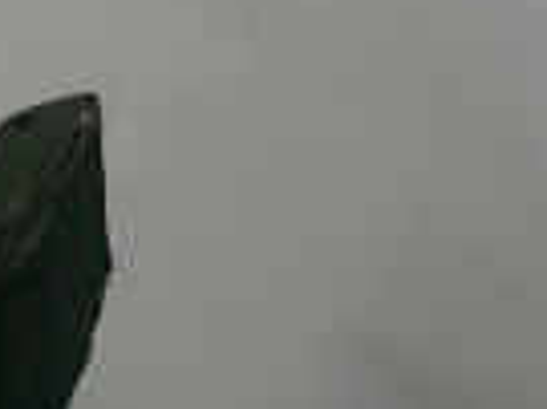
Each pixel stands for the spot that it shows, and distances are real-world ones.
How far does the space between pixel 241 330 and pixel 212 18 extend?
0.225 feet

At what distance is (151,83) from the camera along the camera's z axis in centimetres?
17.7

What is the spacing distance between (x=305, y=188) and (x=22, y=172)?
83mm

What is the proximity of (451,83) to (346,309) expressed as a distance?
51mm

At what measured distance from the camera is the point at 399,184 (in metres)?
0.161

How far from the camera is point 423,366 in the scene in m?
0.146

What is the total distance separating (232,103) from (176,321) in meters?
0.045

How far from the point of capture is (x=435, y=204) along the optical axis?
0.520 ft

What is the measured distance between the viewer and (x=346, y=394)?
0.474 ft

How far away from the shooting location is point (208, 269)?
157 millimetres

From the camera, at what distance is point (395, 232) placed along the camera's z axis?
0.514ft

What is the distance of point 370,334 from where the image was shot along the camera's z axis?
14.9 centimetres

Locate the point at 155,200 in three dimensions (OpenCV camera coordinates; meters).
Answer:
(-0.022, -0.001, 0.164)

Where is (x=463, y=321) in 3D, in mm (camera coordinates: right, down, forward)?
(32, 19, 148)

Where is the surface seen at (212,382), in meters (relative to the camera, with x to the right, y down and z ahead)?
(-0.010, 0.029, 0.148)

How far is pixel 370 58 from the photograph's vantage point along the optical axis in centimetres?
17.4
